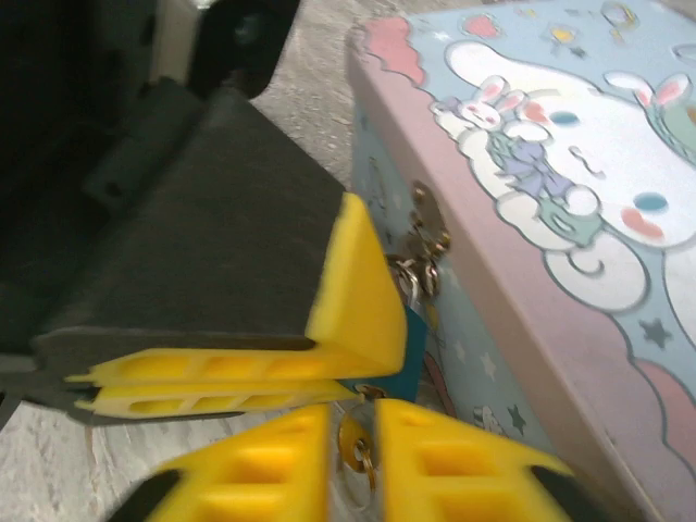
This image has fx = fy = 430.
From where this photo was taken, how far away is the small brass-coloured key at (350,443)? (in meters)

0.130 m

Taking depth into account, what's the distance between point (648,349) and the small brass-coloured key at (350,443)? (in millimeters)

86 mm

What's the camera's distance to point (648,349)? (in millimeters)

77 mm

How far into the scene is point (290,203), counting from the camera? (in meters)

0.080 m

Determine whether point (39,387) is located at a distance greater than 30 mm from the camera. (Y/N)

Y

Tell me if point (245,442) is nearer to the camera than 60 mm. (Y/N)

N

